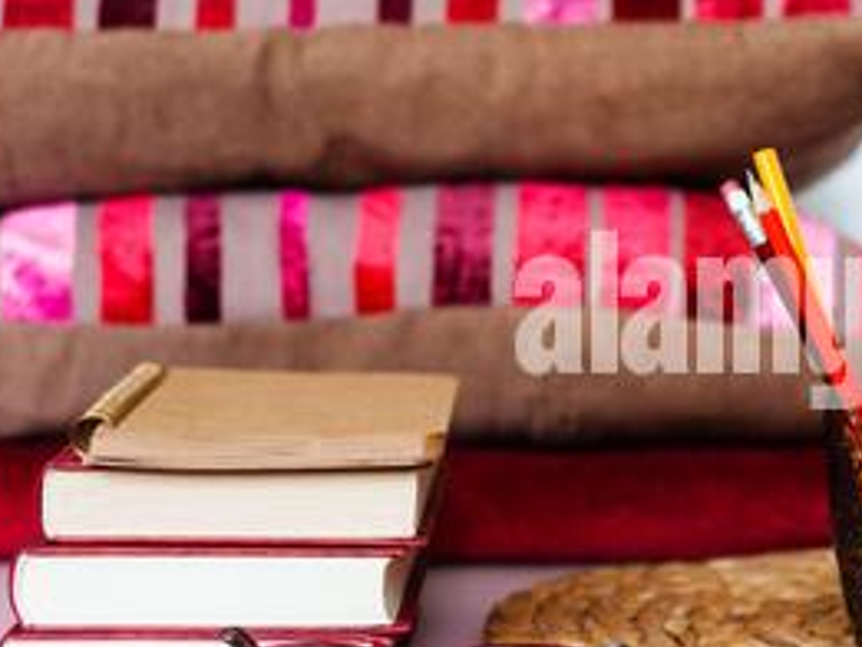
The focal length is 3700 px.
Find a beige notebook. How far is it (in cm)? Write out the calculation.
Location: (265, 420)
Endpoints: (77, 424), (450, 417)
Apparent size = sqrt((450 - 77)^2 + (424 - 417)^2) = 373 px
Real size: about 14.4 cm
Distance from the camera = focal length * real size / apparent size = 3700 * 14.4 / 373 = 142.8 cm
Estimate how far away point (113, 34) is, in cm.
178.3
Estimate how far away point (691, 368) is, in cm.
173.8
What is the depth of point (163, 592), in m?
1.379
